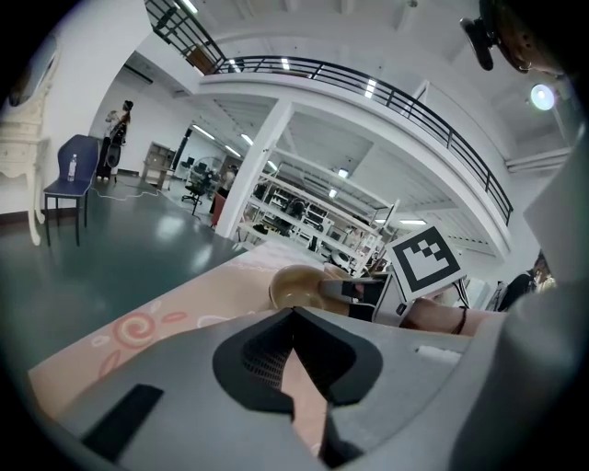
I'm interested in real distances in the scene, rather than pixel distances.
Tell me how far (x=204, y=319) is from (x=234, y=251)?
1970 mm

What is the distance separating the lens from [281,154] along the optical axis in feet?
6.22

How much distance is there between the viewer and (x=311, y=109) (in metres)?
1.61

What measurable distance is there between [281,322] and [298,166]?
2.56 m

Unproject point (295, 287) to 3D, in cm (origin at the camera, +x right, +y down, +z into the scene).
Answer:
(0.5, 8.7, 22.9)

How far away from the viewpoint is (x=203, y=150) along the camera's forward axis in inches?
170.28

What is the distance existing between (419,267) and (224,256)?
1919mm

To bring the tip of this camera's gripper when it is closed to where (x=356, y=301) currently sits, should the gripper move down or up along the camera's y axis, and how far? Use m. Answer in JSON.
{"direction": "down", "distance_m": 0.029}

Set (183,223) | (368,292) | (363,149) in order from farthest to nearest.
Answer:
(363,149) > (183,223) > (368,292)

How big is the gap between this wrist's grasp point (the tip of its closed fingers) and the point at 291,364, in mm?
114

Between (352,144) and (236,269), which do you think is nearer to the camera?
(236,269)

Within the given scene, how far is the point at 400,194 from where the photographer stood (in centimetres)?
295.9

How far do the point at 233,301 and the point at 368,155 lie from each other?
2907mm

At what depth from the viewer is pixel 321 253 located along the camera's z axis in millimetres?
2629

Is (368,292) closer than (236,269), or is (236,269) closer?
(368,292)

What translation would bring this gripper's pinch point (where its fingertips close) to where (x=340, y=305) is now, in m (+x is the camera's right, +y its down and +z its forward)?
(0.062, 0.049, 0.078)

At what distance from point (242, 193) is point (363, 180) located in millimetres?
3332

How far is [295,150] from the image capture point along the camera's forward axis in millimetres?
3951

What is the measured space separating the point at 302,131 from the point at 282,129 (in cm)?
122.6

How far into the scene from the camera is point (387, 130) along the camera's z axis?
4.598ft

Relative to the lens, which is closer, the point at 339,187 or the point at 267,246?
the point at 267,246

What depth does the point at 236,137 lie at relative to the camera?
13.760ft

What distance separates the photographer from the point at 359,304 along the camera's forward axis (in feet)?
0.52

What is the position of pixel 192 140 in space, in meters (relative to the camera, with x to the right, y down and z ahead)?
(-3.794, -3.680, 3.968)

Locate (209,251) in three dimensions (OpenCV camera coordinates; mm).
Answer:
(-1071, 191, 1627)

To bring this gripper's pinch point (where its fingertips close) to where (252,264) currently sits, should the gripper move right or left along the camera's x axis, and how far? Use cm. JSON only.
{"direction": "left", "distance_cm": 10.8}

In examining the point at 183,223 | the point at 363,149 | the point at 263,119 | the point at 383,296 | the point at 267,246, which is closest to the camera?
the point at 383,296
